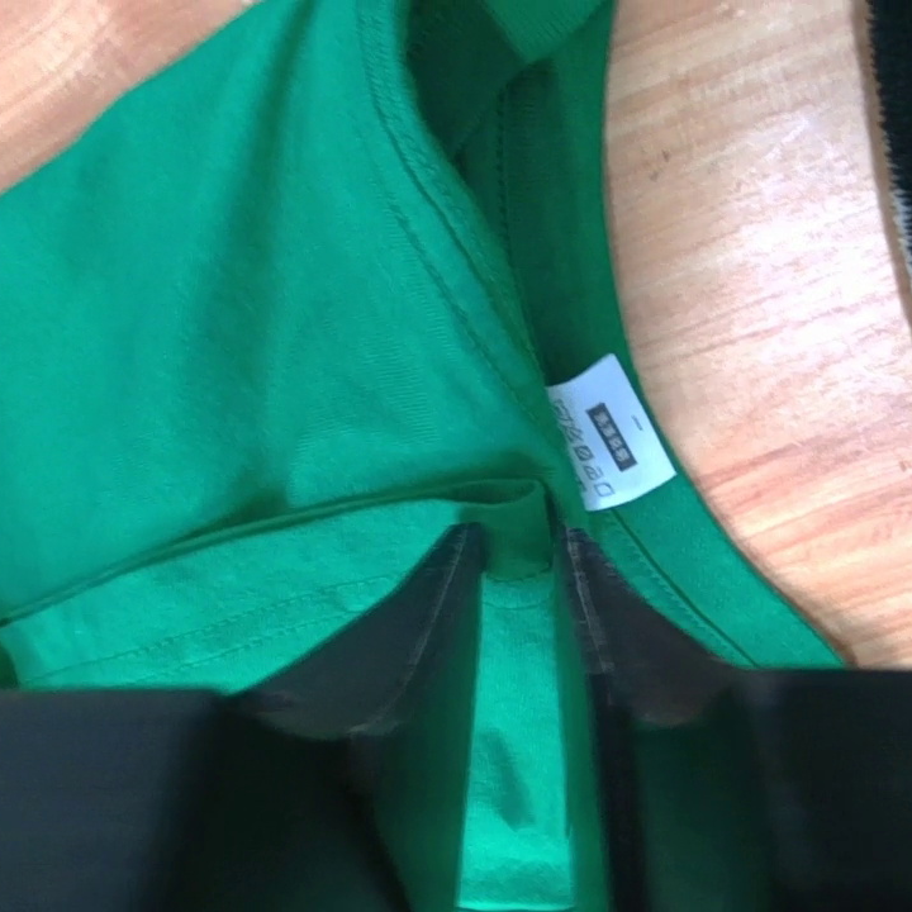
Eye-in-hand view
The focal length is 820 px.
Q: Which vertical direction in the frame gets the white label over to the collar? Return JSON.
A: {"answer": "up"}
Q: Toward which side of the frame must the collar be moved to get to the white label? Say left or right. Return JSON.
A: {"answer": "right"}
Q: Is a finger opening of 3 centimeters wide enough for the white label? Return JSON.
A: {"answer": true}
